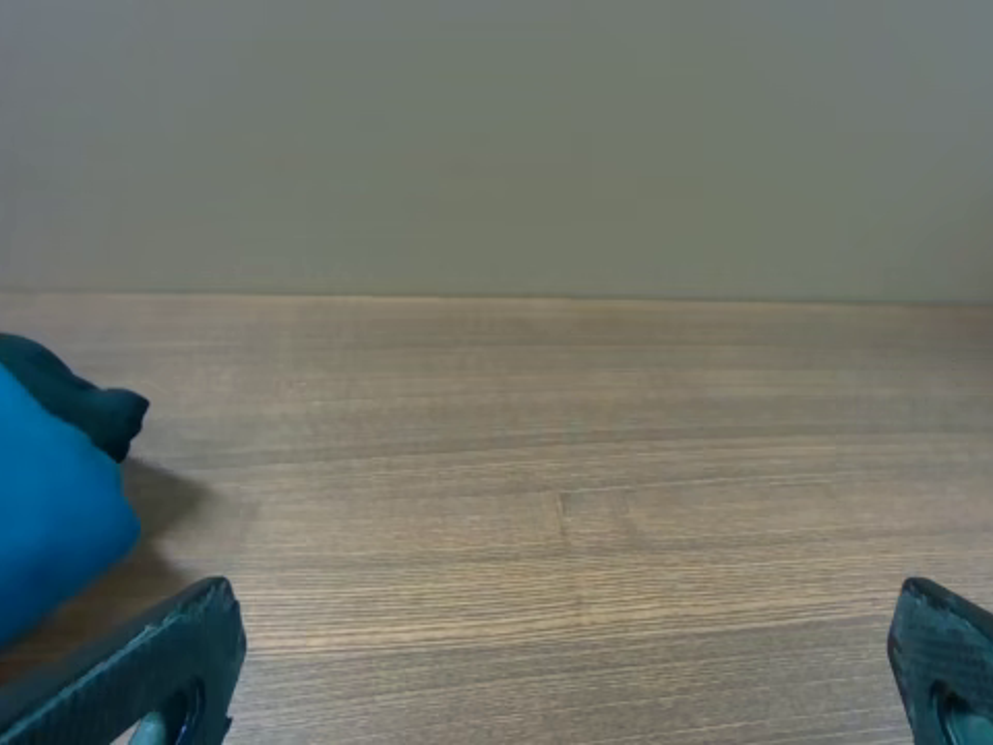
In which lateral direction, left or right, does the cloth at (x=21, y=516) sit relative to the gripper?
left
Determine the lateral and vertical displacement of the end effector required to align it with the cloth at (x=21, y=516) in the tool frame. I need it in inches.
left: 7.5 in; down: 2.9 in
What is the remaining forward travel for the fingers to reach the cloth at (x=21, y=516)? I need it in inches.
around 4.5 in
